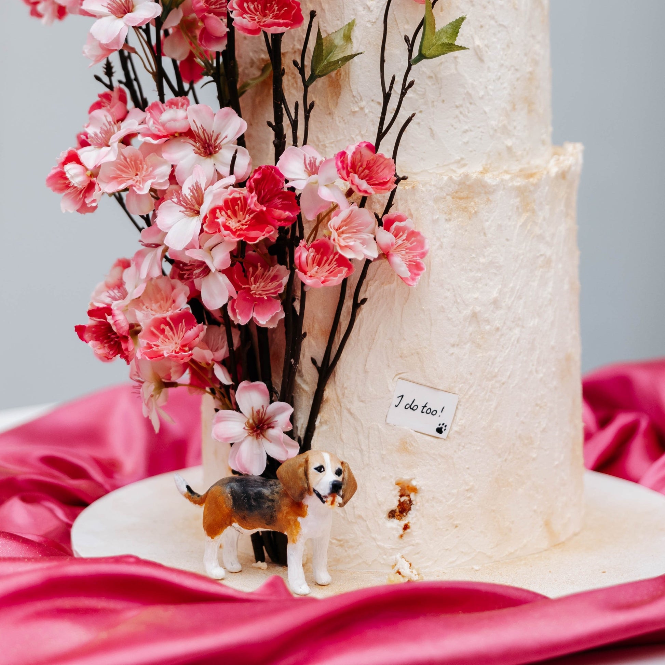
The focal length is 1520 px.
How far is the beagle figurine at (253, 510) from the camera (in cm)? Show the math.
Edge pixels: (175, 484), (357, 484)
Actual span ≈ 8.4 cm
Span in the image = 357 - 175 = 182 px
Depth = focal length × actual span / span in the image = 1520 × 8.4 / 182 = 70.2 cm
